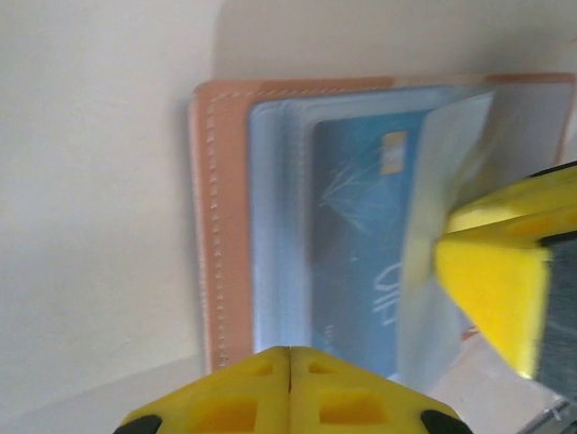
### Is pixel 300,161 nearer the camera than pixel 570,27, or is it the reverse?
Pixel 300,161 is closer.

### i need the depth for pixel 148,53
(Unit: inches)
Depth: 3.2 in.

### Depth of pixel 192,285 from the viewer? (Unit: inches)
The camera is 4.0 in from pixel 192,285.

### Could you estimate how far pixel 57,422 is from the camera? (Unit: inches)
About 3.7 in.

### How far back from the lens is pixel 199,244? (Unit: inches)
Its depth is about 3.9 in.

### What depth does the camera see pixel 129,274 at? (Unit: inches)
Depth: 3.6 in.

